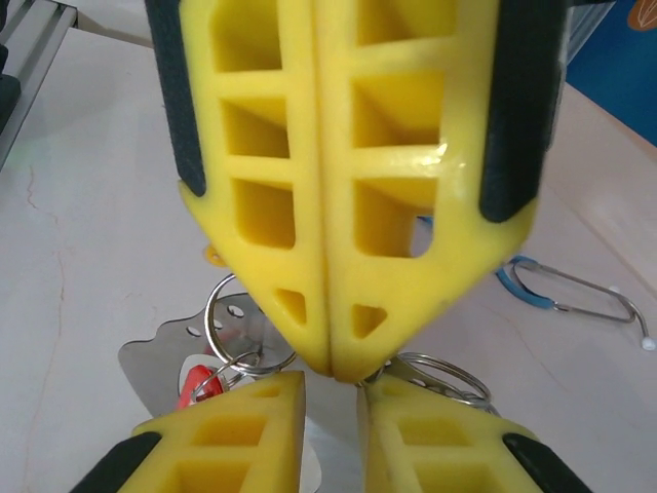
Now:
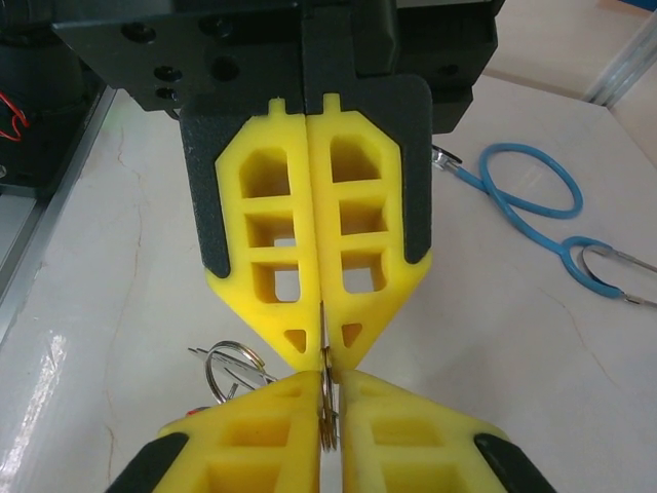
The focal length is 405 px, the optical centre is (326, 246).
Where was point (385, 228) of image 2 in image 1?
moved
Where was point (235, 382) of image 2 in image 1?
hidden
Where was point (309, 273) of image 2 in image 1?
moved
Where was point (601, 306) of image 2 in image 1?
[538, 317]
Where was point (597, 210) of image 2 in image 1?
hidden
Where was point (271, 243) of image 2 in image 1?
moved
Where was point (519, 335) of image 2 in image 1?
[477, 353]
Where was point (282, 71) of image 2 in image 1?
moved
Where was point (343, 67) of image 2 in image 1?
moved
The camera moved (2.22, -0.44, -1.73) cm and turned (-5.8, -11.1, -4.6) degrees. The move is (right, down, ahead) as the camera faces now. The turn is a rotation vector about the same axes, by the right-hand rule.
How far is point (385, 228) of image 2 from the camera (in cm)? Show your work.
Match in image 1: it moved, so can't triangulate
Estimated depth ≈ 9.2 cm
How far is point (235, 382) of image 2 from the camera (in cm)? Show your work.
Match in image 1: hidden, so can't triangulate
Estimated depth ≈ 23.9 cm
